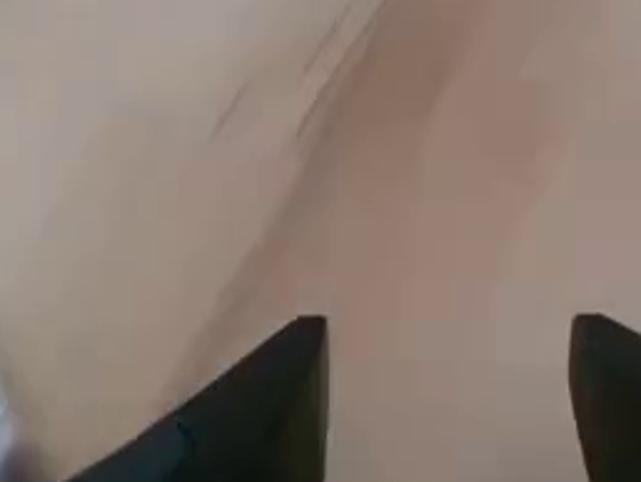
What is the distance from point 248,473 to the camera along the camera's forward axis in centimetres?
6.7

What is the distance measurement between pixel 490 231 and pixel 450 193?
0.036 feet

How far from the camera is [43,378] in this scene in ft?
0.464

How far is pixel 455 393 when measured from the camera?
13.1cm

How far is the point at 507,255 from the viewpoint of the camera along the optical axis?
5.63 inches

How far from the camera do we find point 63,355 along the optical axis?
143 mm

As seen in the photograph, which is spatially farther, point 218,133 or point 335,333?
point 218,133

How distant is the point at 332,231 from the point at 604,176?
0.053 m

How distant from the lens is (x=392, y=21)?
17.8 cm

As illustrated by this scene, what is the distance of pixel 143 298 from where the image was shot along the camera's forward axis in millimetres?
148

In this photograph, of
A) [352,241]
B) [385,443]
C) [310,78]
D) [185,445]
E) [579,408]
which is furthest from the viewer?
[310,78]

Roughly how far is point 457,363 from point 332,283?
0.087 ft

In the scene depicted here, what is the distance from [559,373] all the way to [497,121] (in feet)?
0.178

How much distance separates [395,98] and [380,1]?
30 mm

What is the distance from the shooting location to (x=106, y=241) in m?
0.155

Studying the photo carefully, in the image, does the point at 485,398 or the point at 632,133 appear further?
the point at 632,133

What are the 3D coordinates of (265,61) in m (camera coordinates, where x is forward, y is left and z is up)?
(0.175, 0.012, 0.039)

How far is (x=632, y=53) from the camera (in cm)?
16.5

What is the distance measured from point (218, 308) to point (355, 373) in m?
0.027

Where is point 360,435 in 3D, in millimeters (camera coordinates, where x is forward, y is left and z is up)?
(129, -7, -31)

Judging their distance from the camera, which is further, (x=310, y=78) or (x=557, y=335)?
(x=310, y=78)

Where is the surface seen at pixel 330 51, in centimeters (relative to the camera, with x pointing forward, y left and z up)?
(17.5, -0.2, 4.1)

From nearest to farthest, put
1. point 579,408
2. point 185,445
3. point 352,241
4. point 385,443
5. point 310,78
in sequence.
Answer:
point 185,445
point 579,408
point 385,443
point 352,241
point 310,78
